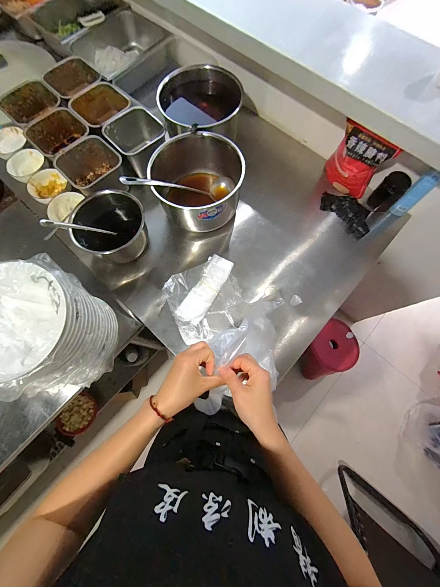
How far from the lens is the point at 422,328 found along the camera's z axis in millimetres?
1592

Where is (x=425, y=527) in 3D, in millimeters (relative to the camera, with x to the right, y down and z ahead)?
(1181, 1342, 1335)

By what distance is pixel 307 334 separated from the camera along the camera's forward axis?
639 millimetres

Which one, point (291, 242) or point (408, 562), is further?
point (408, 562)

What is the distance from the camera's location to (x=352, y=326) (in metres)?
1.515

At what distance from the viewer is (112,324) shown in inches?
21.75

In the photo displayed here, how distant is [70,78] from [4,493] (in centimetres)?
162.9

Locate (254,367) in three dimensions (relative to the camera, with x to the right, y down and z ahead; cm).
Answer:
(5.5, 11.9, 37.2)

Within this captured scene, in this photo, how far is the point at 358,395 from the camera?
4.738 feet

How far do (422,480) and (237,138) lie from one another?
2081mm

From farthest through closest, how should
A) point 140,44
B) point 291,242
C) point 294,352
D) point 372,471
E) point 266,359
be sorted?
point 372,471 → point 140,44 → point 291,242 → point 294,352 → point 266,359

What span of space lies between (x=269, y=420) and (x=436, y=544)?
1946mm

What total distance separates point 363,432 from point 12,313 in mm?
1774

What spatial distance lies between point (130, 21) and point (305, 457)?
2351 mm

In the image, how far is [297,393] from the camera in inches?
55.96

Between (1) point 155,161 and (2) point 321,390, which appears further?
(2) point 321,390

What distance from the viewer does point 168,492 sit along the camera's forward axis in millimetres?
262

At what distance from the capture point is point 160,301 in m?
0.658

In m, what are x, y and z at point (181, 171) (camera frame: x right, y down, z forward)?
(-0.113, -0.358, 0.683)

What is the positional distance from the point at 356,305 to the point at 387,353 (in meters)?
0.548

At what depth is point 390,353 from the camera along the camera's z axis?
1.665 m

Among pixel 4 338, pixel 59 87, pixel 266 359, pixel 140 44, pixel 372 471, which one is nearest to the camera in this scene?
pixel 4 338
